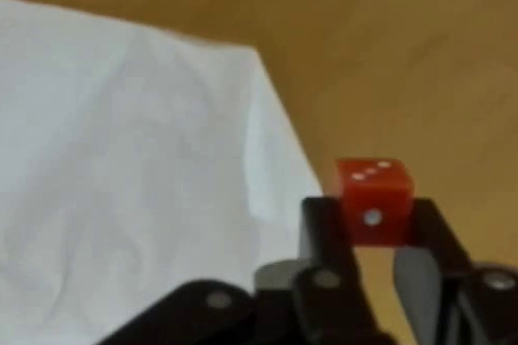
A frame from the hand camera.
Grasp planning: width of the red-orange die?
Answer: about 15 millimeters
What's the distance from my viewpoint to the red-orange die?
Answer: about 159 millimeters
